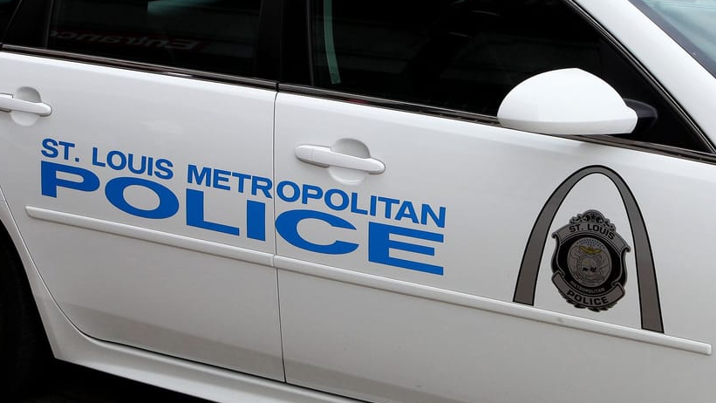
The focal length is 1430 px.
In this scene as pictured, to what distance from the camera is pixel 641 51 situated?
311cm

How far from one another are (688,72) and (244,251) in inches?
48.0

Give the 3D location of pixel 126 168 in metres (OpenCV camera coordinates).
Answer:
(-0.62, -0.09, 3.83)

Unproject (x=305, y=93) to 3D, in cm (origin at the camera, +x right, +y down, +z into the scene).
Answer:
(-13, -27, 357)

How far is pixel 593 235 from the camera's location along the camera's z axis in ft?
10.2

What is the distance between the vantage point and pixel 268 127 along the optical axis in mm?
3570

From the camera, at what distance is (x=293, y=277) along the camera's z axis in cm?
358

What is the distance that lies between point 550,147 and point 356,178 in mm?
511

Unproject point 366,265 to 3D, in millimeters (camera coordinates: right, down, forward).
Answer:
(21, 152, 3439)

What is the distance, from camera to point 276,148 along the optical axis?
3548 mm

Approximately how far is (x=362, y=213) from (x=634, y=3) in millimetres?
803

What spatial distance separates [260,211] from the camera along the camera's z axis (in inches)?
141

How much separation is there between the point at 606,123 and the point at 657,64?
222mm

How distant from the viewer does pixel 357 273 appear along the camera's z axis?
11.3 feet

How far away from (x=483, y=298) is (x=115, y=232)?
1134mm

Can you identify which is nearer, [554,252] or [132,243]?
[554,252]

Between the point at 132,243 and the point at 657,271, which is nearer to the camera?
the point at 657,271

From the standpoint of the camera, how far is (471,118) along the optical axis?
3.33 metres

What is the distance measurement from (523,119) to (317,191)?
66 cm

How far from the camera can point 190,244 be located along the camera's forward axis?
3.75 metres
